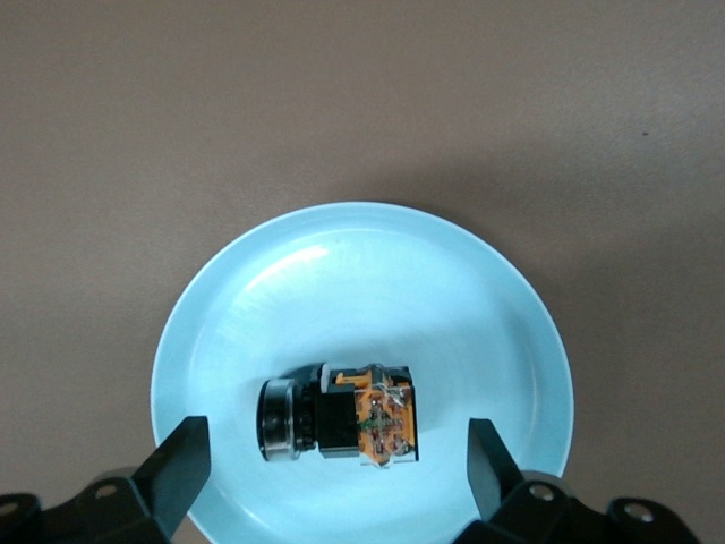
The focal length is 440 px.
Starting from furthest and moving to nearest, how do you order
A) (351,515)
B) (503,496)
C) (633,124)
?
(351,515)
(633,124)
(503,496)

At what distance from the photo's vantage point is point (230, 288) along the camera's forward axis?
19.5cm

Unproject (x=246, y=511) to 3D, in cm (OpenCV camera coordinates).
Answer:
(-5.8, 11.4, 21.2)

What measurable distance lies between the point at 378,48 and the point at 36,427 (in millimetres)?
246

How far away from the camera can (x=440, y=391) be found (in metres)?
0.203

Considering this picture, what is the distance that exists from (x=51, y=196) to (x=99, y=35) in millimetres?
76

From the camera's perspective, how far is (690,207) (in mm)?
193

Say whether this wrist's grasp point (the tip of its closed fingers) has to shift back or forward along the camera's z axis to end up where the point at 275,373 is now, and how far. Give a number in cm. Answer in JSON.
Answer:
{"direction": "forward", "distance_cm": 4.2}

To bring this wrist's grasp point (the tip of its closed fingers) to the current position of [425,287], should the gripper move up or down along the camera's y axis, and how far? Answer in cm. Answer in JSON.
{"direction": "up", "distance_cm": 5.8}

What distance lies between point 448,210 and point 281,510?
0.165 meters

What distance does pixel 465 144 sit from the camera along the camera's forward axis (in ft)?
0.636

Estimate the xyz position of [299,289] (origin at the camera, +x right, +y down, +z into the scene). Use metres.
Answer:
(-0.030, 0.006, 0.198)

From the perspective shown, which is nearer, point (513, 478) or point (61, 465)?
point (513, 478)

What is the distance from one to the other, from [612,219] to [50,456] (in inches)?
11.58

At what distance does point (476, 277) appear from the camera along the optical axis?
189 millimetres

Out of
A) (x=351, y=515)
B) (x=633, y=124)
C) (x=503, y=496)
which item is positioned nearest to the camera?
(x=503, y=496)

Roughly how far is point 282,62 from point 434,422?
177 mm

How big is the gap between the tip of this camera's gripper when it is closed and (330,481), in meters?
0.060

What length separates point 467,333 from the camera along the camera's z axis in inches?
7.79

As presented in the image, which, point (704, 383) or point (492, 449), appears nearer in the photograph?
point (492, 449)

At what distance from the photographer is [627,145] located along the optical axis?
0.626 ft

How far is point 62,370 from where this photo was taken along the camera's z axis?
21.4 cm

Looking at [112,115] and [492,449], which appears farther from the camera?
[112,115]

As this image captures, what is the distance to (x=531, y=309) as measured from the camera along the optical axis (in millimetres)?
184

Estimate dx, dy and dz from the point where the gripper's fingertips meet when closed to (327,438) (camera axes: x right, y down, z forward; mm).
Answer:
(-5, 4, 16)

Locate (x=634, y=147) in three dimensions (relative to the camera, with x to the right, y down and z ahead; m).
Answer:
(0.118, -0.057, 0.191)

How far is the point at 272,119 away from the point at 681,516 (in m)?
0.268
